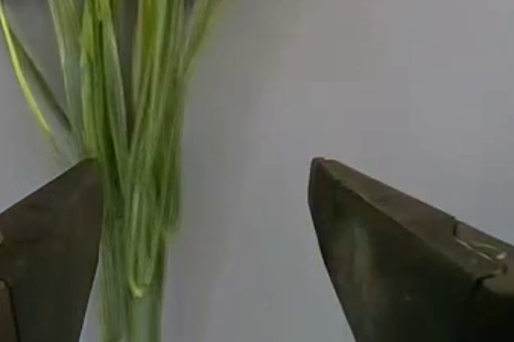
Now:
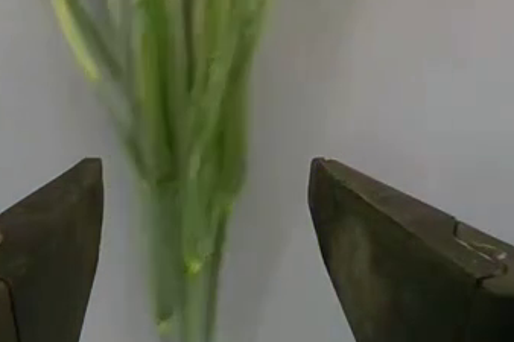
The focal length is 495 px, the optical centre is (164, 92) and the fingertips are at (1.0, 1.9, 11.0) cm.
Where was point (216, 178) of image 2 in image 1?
[154, 210]
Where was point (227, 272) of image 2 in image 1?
[168, 298]
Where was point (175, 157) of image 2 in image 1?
[120, 195]
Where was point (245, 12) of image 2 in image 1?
[175, 71]
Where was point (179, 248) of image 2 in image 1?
[125, 277]
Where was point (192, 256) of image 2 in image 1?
[137, 283]
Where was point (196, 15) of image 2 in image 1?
[134, 75]
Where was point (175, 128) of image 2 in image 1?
[119, 171]
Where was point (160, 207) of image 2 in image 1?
[107, 242]
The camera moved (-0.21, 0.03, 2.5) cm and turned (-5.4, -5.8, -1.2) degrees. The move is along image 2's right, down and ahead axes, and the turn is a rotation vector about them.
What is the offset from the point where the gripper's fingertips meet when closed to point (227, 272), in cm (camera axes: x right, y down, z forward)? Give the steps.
Match in image 1: (168, 298)
Lens distortion: small
With the camera's turn undone = (168, 298) rotated by (5.4, 5.8, 1.2) degrees = (214, 247)
Parallax in y = 247 - 272 = -25 px
Pixels from centre = 247 - 92 = 155 px
Depth = (focal length * move down - pixels from centre * move ahead) / parallax = (495 * 0.03 - 155 * 2.5) / (-25) = (14.85 - 387.5) / (-25) = -372.65 / (-25) = 14.9 cm
Right of the camera = (x - centre x) * depth / focal length = (227 - 164) * 14.9 / 495 = 1.9 cm
Down from the camera = (y - centre y) * depth / focal length = (272 - 92) * 14.9 / 495 = 5.4 cm
Offset = (right, down, depth) - fingertips = (1.9, 5.4, 14.9) - (1.0, 1.9, 11.0) = (0.9, 3.5, 3.9) cm
Between the fingers? no
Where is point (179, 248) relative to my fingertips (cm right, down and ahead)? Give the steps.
Match in image 1: (125, 277)
Lens distortion: small
With the camera's turn undone = (125, 277) rotated by (5.4, 5.8, 1.2) degrees = (172, 225)
Parallax in y = 225 - 248 = -23 px
Pixels from centre = 225 - 92 = 133 px
Depth = (focal length * move down - pixels from centre * move ahead) / parallax = (495 * 0.03 - 133 * 2.5) / (-23) = (14.85 - 332.5) / (-23) = -317.65 / (-23) = 13.8 cm
Right of the camera = (x - centre x) * depth / focal length = (179 - 164) * 13.8 / 495 = 0.4 cm
Down from the camera = (y - centre y) * depth / focal length = (248 - 92) * 13.8 / 495 = 4.3 cm
Offset = (right, down, depth) - fingertips = (0.4, 4.3, 13.8) - (1.0, 1.9, 11.0) = (-0.6, 2.4, 2.8) cm
Between the fingers? no
